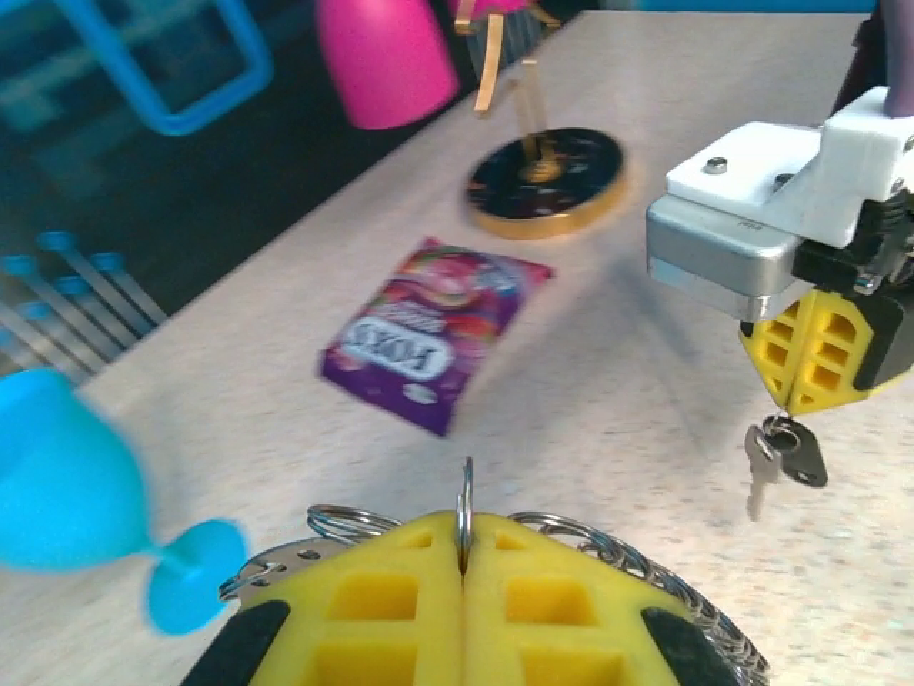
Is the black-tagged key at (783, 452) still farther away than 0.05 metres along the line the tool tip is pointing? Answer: yes
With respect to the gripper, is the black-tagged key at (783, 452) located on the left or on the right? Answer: right
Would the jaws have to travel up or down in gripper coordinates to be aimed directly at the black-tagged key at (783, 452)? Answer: down
